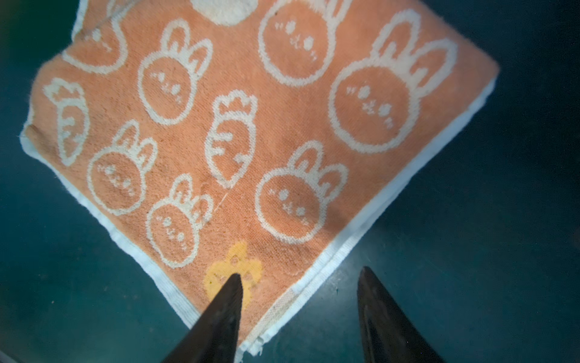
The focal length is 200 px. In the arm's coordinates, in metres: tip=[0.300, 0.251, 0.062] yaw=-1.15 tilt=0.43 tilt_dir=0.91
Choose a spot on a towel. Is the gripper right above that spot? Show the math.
Towel: at (236, 127)
Spot straight below the gripper: (302, 244)
Offset right in the picture ≈ -0.043 m
Offset up in the picture ≈ 0.072 m
Picture right, in the arm's axes = (cos(yaw), sin(yaw)) = (cos(-1.15), sin(-1.15)) = (0.408, -0.913)
Picture up, in the arm's axes = (-sin(yaw), cos(yaw)) = (0.913, 0.408)
Move = offset right * picture right + offset up * picture up = -0.043 * (0.408, -0.913) + 0.072 * (0.913, 0.408) = (0.048, 0.069) m
New position = tip + move = (0.300, 0.251) + (0.048, 0.069) = (0.348, 0.320) m
Distance to move = sqrt(0.048^2 + 0.069^2) = 0.084 m
Lined up (within 0.02 m)? 0.084 >= 0.02, so no
